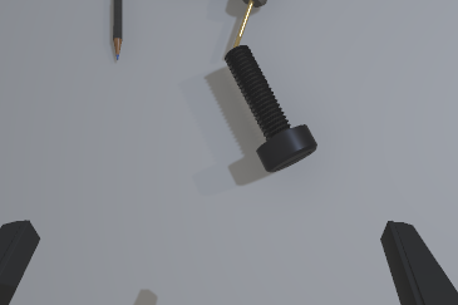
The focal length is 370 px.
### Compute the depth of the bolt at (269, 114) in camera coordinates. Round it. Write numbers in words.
twenty-five centimetres

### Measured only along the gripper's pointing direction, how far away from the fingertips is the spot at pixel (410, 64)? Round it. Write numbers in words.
seventeen centimetres

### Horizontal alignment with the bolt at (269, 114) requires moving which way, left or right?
right

